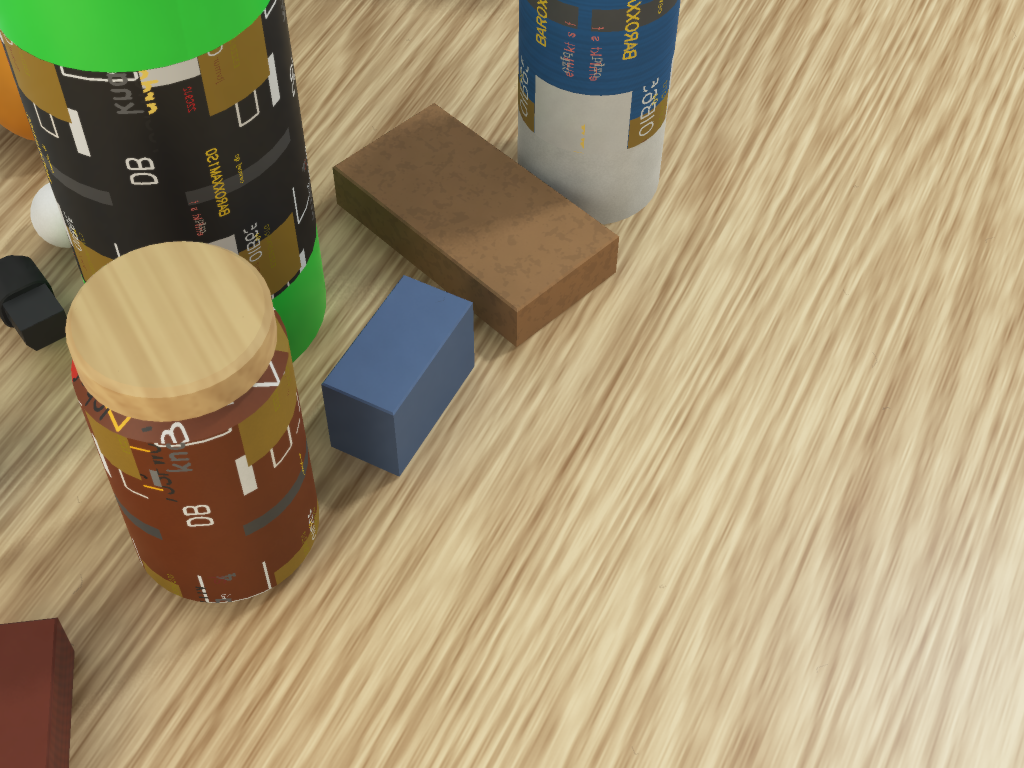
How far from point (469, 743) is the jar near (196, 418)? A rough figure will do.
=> 5 inches
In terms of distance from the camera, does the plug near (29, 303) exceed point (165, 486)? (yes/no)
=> Yes
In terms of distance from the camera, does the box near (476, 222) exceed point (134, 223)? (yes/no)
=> Yes
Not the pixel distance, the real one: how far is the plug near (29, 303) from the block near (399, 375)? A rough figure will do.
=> 6 inches
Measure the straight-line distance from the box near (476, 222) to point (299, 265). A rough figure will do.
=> roughly 3 inches
